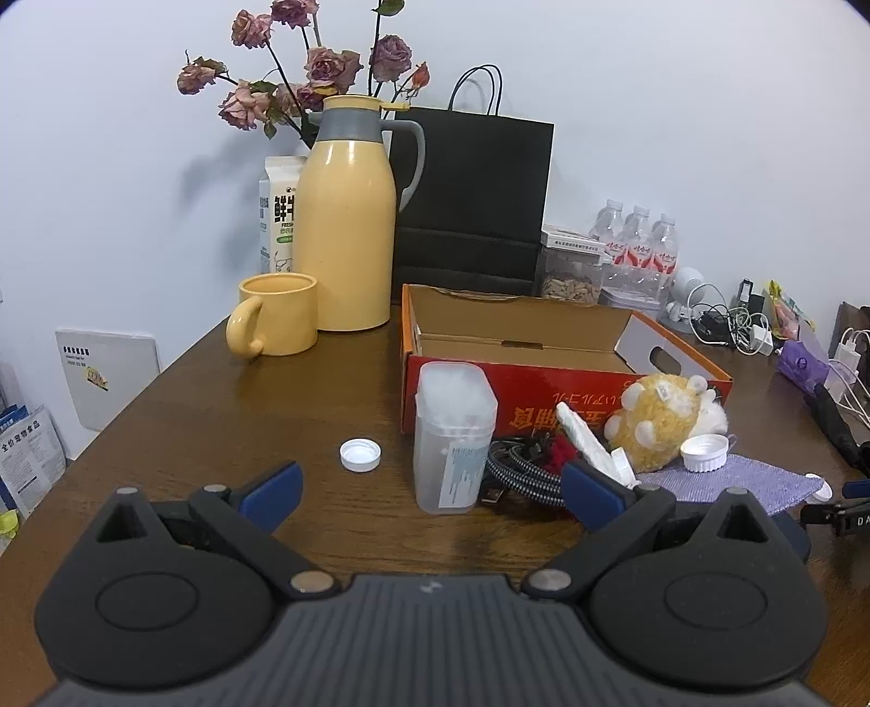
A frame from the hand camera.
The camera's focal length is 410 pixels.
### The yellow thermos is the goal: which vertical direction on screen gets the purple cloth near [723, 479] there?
up

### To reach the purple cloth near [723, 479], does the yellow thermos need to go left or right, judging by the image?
right

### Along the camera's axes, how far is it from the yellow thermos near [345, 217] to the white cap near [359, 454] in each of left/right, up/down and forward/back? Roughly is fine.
5 centimetres to the right, 25 centimetres down, 17 centimetres back

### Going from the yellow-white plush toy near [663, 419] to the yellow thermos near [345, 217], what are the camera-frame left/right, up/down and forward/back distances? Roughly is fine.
27 centimetres to the left, 22 centimetres up, 22 centimetres forward

